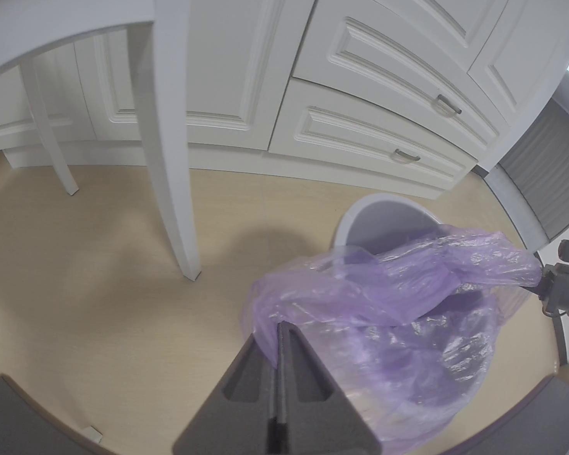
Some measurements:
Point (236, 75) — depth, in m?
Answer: I'd estimate 0.292 metres.
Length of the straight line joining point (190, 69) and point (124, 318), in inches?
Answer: Around 17.1 inches.
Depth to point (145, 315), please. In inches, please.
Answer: About 10.5 inches from the camera.
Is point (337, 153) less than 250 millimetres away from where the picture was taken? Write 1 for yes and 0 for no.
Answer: 0
